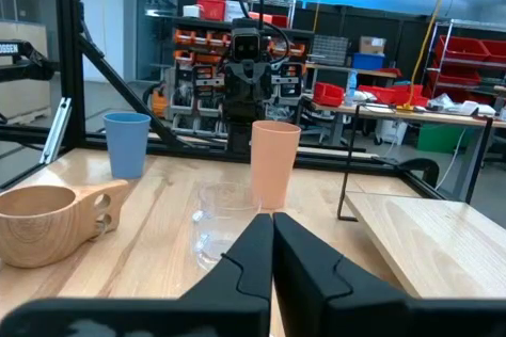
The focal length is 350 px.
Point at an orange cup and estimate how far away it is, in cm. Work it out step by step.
Location: (275, 134)
Edges: (251, 162), (292, 168)
Size in pixels = sqrt((292 - 251)**2 + (168 - 162)**2) = 41 px
Physical size ~ 6.4 cm
Distance from the camera = focal length * physical size / size in pixels = 350 * 6.4 / 41 = 54.6 cm
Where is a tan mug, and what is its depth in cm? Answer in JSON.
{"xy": [44, 218], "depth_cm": 34.0}
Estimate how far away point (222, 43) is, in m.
2.30
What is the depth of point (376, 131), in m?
4.63
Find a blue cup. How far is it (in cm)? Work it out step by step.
Location: (126, 125)
Edges: (108, 145), (146, 145)
Size in pixels = 146 - 108 = 38 px
Physical size ~ 6.4 cm
Distance from the camera = focal length * physical size / size in pixels = 350 * 6.4 / 38 = 58.9 cm
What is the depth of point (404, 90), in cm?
246.9
